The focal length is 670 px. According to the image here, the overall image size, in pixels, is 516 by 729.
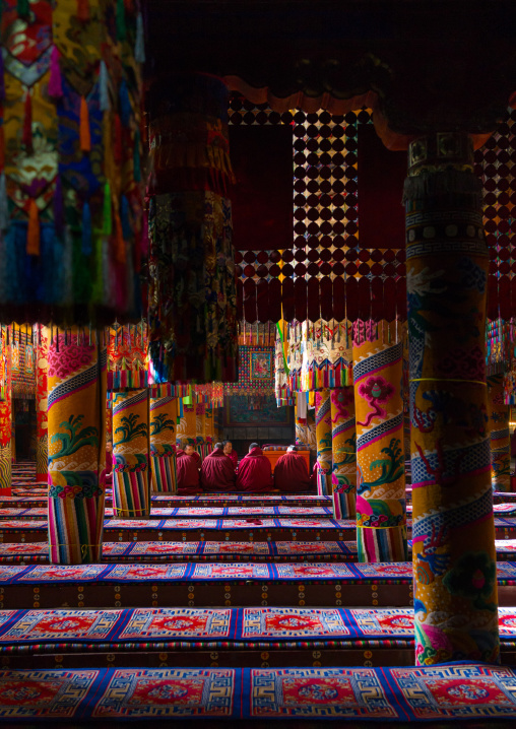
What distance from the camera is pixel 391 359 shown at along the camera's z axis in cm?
575

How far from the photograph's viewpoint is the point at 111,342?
24.7 ft

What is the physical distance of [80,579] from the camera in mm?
5113

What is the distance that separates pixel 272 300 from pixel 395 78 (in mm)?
1110

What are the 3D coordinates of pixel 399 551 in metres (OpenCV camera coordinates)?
(1.21, 1.60, 5.68)

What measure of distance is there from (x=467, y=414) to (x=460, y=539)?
530mm

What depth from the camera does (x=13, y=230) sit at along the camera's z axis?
3.65 ft

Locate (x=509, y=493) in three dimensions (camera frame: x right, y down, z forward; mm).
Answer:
(4193, 2160, 11117)

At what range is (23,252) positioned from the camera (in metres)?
1.10

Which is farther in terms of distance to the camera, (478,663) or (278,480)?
(278,480)

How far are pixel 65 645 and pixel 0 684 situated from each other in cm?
91

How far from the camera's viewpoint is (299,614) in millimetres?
4418

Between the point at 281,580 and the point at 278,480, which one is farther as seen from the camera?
the point at 278,480

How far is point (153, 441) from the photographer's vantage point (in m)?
11.3

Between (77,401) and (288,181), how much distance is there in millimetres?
3346

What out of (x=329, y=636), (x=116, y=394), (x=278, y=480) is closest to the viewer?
(x=329, y=636)

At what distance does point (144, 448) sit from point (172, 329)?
5982 mm

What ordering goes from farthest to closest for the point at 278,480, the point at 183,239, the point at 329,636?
1. the point at 278,480
2. the point at 329,636
3. the point at 183,239

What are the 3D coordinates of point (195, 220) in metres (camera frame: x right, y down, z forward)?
(-0.25, -0.58, 2.70)

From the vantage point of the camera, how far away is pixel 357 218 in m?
3.34

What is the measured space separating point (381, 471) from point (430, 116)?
11.3 ft

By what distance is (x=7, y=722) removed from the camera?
7.72ft

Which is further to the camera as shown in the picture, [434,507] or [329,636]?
[329,636]
